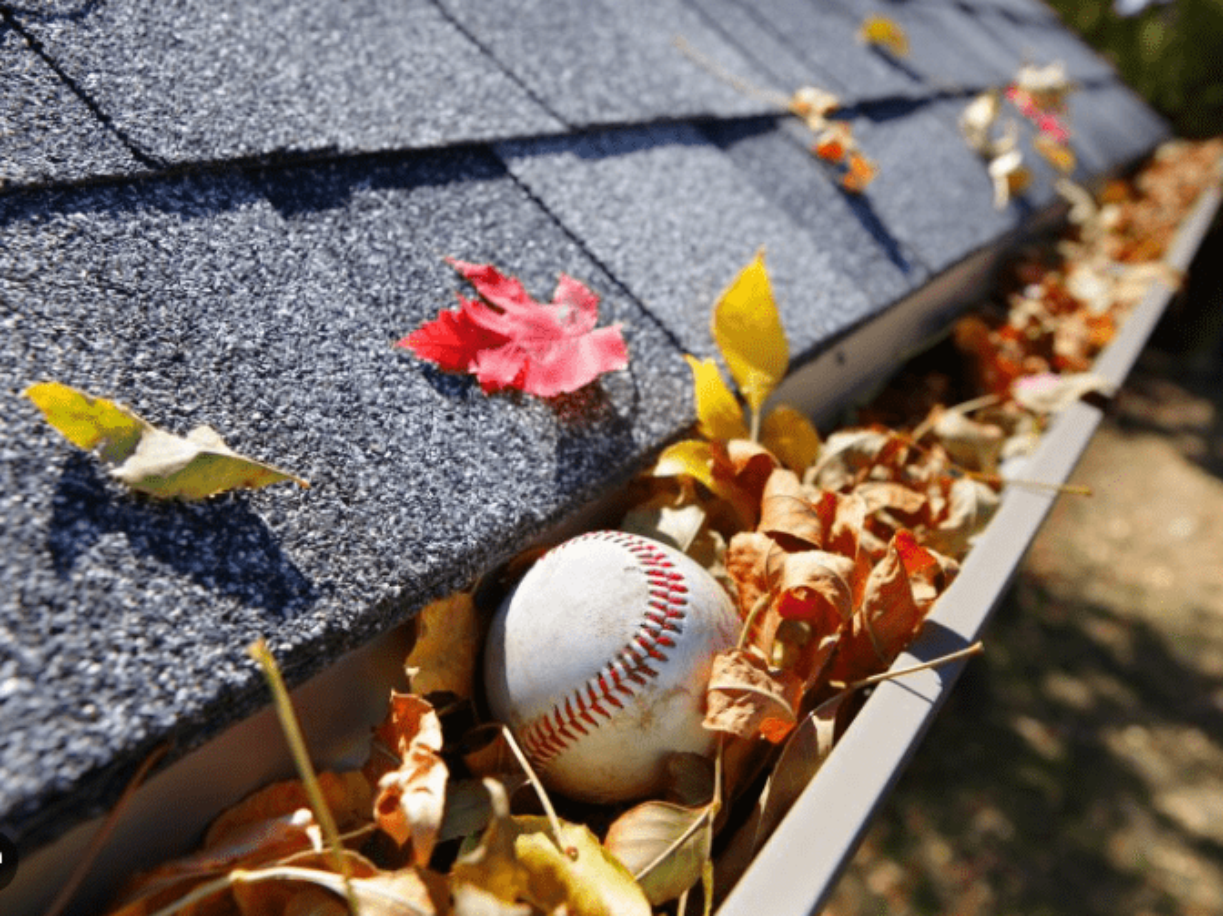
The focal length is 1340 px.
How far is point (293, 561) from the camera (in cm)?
33.9
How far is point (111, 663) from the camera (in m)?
0.303
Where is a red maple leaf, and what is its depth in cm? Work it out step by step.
Position in the image: (521, 335)
Edge pixels: (399, 341), (626, 348)
Size in pixels = √((626 - 399)² + (348 - 341)²) = 227 px
Physical size ≈ 7.2 cm
Depth = focal length · physical size / size in pixels = 1340 · 7.2 / 227 = 42.5 cm
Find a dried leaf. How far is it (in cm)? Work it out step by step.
Position in the image: (150, 448)
Edge pixels: (26, 394), (306, 485)
Size in pixels = √((306 - 26)² + (485 - 394)²) = 294 px
Physical size ≈ 7.1 cm
Depth = focal length · physical size / size in pixels = 1340 · 7.1 / 294 = 32.4 cm
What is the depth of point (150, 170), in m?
0.386
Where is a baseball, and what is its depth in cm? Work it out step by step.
Position in the image: (608, 663)
Edge pixels: (566, 794), (646, 539)
Size in pixels = √((646 - 566)² + (794 - 539)²) = 267 px
Physical size ≈ 7.5 cm
Depth = focal length · physical size / size in pixels = 1340 · 7.5 / 267 = 37.6 cm
